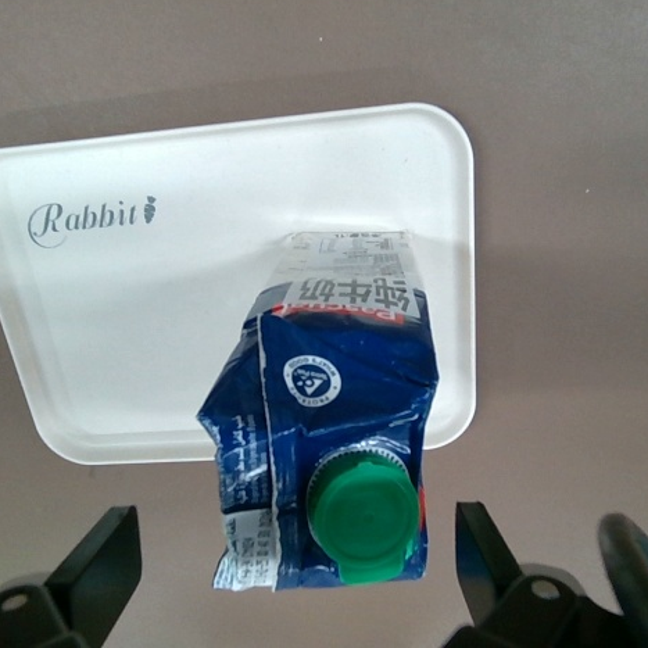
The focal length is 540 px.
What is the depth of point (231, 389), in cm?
15.3
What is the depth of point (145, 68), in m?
0.30
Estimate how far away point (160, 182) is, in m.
0.32
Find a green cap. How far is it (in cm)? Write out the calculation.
Pixel: (362, 512)
Endpoints: (364, 454), (364, 583)
Size in pixels = 583 - 454 = 129 px
Real size ≈ 3.7 cm
Depth = focal length * real size / size in pixels = 540 * 3.7 / 129 = 15.5 cm
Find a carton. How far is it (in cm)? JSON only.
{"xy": [330, 385], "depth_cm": 15.2}
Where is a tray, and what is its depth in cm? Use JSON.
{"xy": [164, 315], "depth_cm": 34.9}
